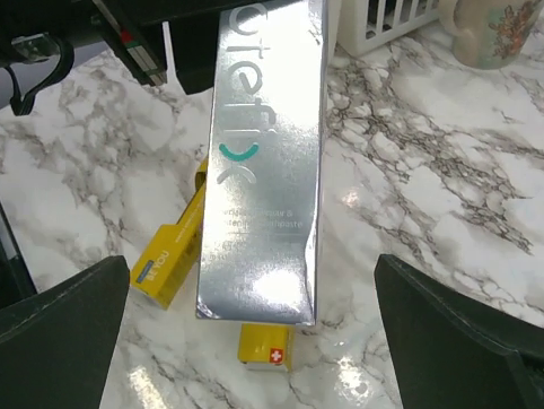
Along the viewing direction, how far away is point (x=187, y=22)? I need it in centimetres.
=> 22.3 centimetres
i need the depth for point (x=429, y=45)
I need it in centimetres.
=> 52.9 centimetres
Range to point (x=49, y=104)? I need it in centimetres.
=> 57.6 centimetres
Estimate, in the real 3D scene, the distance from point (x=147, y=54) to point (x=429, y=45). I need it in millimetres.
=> 426 millimetres
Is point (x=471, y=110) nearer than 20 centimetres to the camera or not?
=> no
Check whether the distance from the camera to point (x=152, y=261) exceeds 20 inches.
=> no
